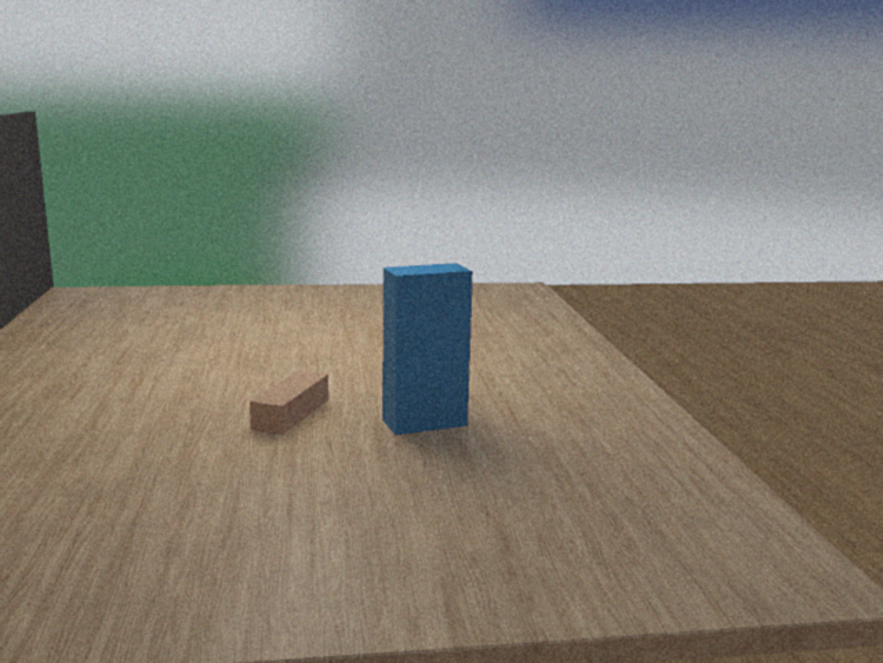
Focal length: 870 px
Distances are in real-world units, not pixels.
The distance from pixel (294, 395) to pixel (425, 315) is 22 cm.
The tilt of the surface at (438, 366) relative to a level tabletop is 90 degrees.
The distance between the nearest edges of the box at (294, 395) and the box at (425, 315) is 10 cm.
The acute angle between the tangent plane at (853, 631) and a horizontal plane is 90 degrees.
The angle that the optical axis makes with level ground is 16 degrees.
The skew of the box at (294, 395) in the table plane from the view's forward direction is 18 degrees.
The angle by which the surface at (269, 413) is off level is 90 degrees.
